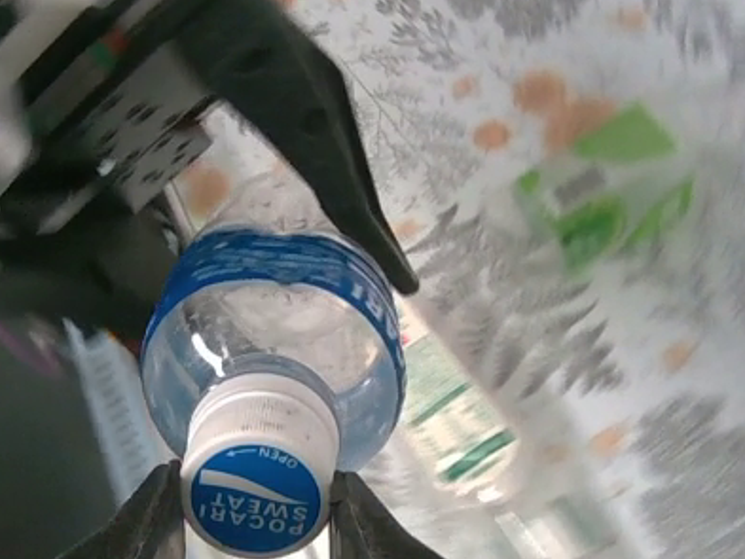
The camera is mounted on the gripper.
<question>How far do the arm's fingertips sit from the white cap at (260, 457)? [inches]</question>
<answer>0.8</answer>
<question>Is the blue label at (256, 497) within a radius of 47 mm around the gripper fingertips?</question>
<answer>Yes</answer>
